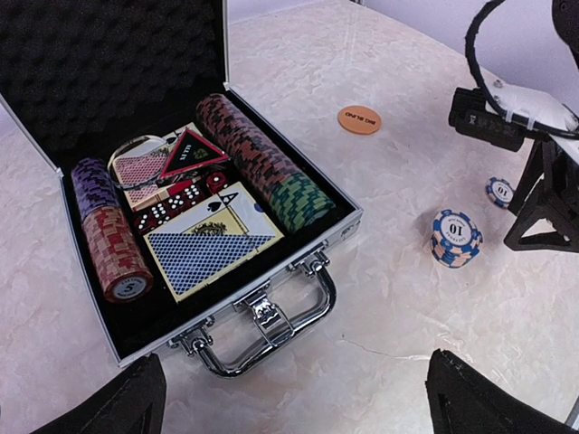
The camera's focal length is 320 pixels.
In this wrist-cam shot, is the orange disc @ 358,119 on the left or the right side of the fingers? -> right
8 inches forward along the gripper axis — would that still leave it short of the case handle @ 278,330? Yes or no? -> no
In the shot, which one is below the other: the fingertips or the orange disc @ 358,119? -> the fingertips
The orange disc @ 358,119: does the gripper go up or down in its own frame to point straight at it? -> up
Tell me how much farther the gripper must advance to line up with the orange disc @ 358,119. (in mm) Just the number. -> 289
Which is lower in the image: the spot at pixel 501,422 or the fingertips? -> the spot at pixel 501,422
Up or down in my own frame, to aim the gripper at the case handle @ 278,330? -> down
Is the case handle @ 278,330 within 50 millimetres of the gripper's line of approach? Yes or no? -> no
